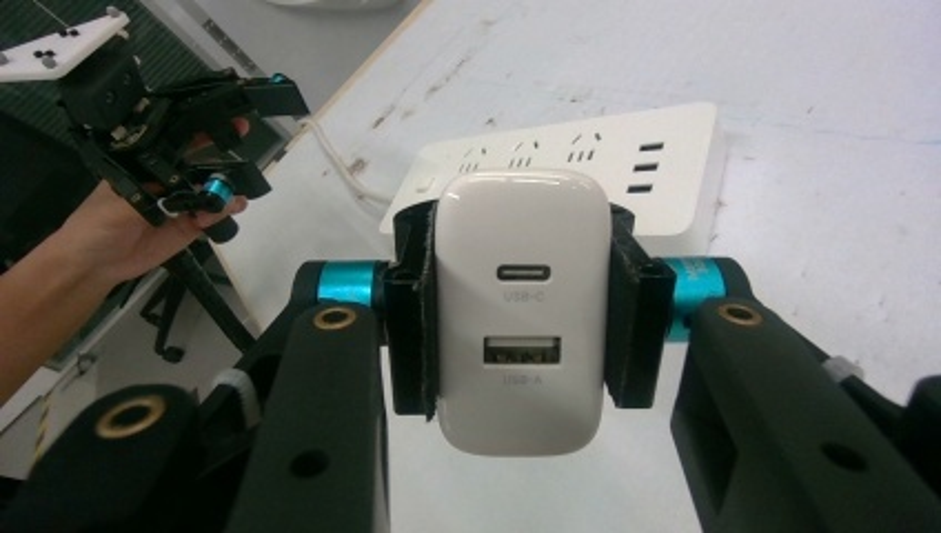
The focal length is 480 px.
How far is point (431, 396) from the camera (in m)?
0.097
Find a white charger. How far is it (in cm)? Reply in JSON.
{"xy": [522, 305], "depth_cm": 9.5}
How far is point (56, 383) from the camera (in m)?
2.539
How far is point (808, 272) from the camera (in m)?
0.207
